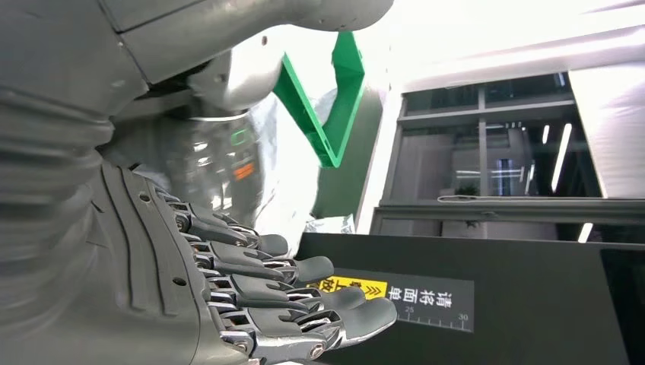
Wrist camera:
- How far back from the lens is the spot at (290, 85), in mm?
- Around 441 mm.
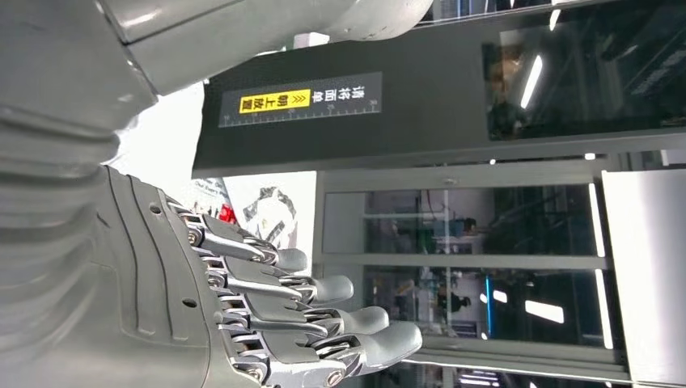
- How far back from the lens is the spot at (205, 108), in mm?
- Around 438 mm.
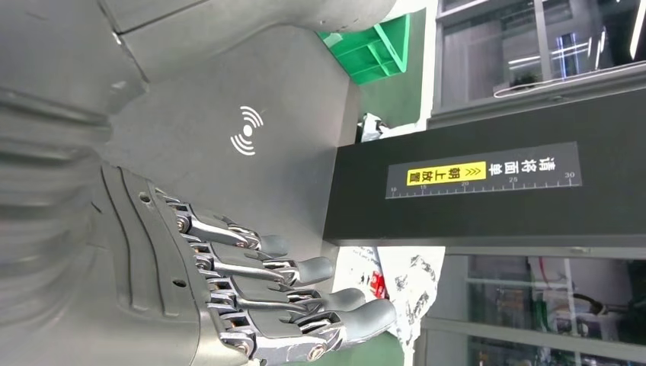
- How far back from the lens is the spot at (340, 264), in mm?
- Around 474 mm.
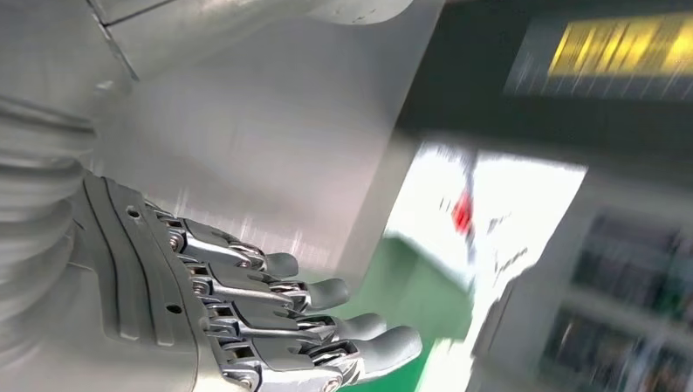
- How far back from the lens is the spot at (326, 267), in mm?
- Around 338 mm.
